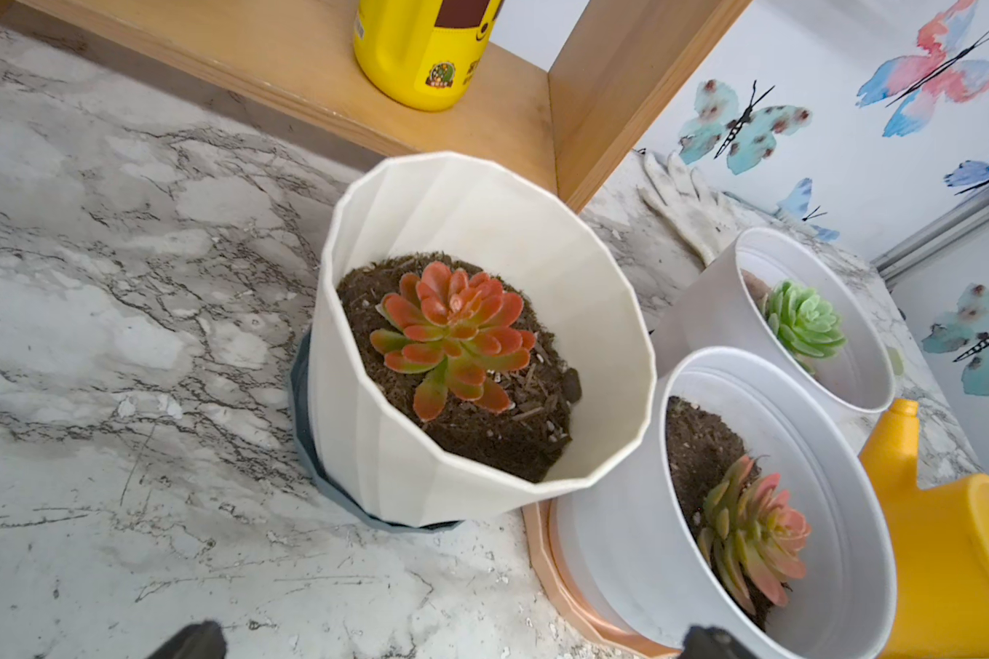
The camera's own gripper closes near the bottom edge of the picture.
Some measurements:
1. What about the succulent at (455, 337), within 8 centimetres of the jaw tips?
No
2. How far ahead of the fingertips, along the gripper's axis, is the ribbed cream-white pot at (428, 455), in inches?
2.2
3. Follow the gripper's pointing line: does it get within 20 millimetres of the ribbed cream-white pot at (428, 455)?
Yes
